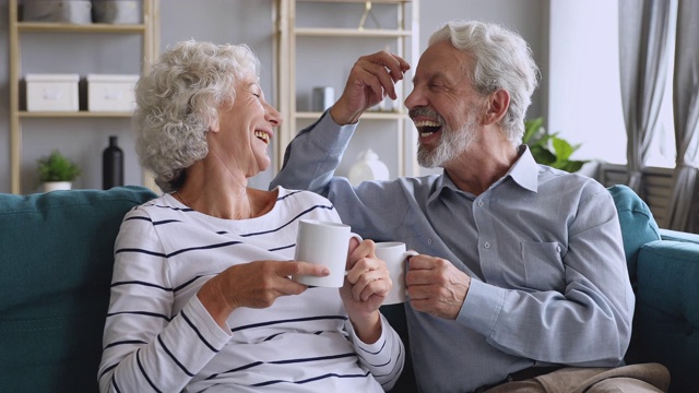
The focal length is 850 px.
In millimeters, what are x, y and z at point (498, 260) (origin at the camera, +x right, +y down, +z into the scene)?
(332, 142, 1906)

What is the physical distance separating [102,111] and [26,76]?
47 centimetres

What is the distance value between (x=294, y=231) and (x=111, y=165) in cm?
340

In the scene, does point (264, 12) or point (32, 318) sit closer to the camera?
point (32, 318)

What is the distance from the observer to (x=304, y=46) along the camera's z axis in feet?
17.8

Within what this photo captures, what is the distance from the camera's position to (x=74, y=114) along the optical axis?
15.9ft

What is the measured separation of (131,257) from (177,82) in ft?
1.29

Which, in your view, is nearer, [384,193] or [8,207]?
[8,207]

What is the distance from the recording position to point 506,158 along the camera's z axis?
207 cm

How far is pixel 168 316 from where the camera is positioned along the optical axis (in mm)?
1600

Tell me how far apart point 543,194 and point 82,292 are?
1035mm

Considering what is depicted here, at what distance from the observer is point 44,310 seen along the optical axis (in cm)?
173

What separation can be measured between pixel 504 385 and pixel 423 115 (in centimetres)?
69

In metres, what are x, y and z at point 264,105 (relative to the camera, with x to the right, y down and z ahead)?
(-0.18, -0.20, 1.86)

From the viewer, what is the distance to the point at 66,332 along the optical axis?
5.70 feet

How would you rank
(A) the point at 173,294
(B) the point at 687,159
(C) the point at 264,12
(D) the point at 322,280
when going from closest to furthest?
(D) the point at 322,280
(A) the point at 173,294
(B) the point at 687,159
(C) the point at 264,12

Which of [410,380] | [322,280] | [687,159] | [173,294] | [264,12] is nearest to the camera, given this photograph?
[322,280]

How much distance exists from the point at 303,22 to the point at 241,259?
394 centimetres

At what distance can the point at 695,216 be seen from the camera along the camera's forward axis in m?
4.29

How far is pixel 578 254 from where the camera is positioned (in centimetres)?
185

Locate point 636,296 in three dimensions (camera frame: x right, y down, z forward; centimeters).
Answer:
(69, 24, 206)

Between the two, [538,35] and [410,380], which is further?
[538,35]

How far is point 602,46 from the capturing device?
5449 millimetres
